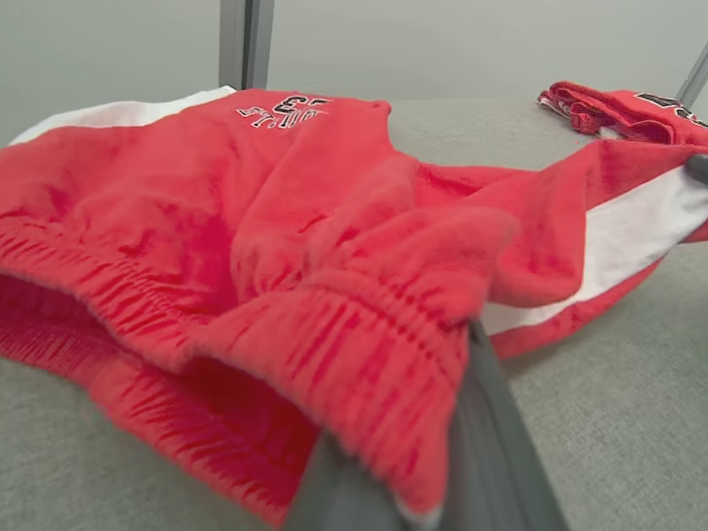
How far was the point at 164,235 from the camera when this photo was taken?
0.623 feet

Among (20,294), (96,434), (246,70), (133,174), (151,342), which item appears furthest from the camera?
(246,70)

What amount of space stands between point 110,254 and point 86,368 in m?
0.04

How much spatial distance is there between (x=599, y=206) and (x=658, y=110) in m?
0.30

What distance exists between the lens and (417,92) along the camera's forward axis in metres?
0.82

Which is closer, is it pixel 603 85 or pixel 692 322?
pixel 692 322

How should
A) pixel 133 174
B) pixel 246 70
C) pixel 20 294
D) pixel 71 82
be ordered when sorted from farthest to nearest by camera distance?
pixel 246 70
pixel 71 82
pixel 133 174
pixel 20 294

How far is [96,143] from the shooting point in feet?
0.78

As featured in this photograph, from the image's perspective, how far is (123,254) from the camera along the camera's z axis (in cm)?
17.5

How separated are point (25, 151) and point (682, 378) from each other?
12.15 inches

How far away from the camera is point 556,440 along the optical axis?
0.20 m

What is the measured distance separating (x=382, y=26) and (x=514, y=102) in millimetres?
309

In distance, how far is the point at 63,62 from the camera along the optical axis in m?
0.59

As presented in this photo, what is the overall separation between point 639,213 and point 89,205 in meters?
0.22

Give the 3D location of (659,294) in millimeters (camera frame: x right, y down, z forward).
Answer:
(181, 18, 274)

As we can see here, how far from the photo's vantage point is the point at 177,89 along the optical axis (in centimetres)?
66.0

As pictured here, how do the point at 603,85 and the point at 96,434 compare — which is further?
the point at 603,85

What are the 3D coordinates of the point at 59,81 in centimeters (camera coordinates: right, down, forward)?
(-33.1, -21.1, 60.3)

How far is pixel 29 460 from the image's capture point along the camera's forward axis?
0.16m

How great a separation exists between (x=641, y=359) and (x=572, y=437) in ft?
0.23

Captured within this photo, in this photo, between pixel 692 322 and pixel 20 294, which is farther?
pixel 692 322

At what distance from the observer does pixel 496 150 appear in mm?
378

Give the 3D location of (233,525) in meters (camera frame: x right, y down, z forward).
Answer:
(-0.035, 0.077, 0.159)
